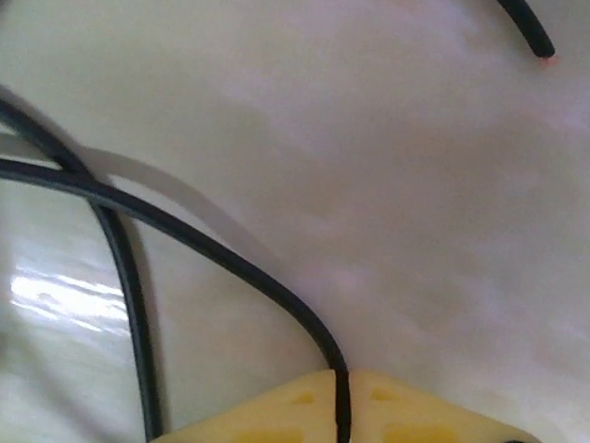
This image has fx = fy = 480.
The range from the camera to the surface at (427, 303) is 9.1cm.
The Euclidean distance from the surface at (10, 407) to the surface at (419, 119) measures 9.1cm.
In this image, the depth of the surface at (48, 123) is roughly 8.0cm.
The z-distance from the camera to the surface at (419, 119) is 8.2cm.
